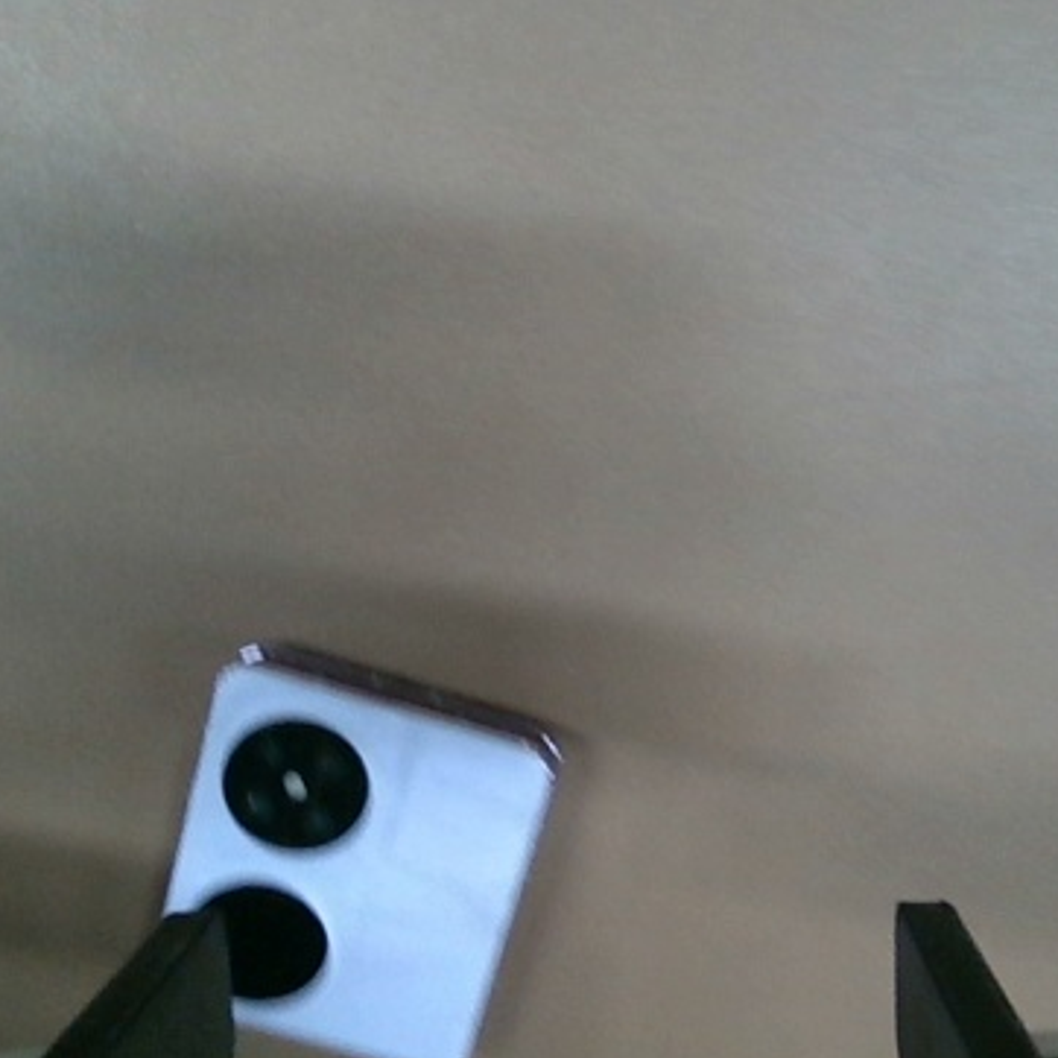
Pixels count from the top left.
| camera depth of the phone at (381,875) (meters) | 0.246 |
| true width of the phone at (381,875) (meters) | 0.075 |
